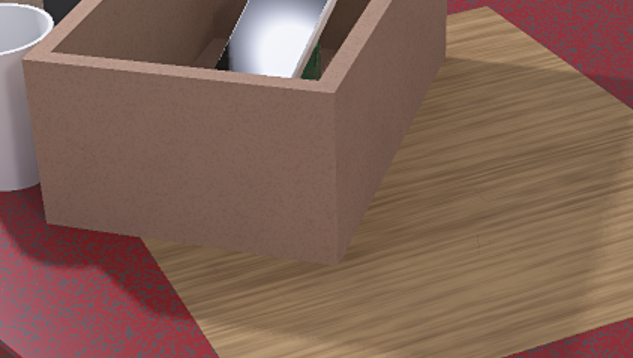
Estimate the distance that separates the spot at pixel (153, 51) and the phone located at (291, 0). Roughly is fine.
4 inches or so.

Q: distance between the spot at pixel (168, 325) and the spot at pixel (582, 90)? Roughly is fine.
roughly 16 inches

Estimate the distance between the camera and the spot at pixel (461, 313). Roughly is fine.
It's about 34 inches away.

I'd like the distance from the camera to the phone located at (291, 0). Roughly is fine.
That's 41 inches.

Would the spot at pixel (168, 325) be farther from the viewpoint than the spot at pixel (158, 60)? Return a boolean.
false

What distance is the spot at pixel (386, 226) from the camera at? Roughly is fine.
Its depth is about 37 inches.

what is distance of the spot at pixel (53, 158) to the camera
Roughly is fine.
It's roughly 37 inches from the lens.

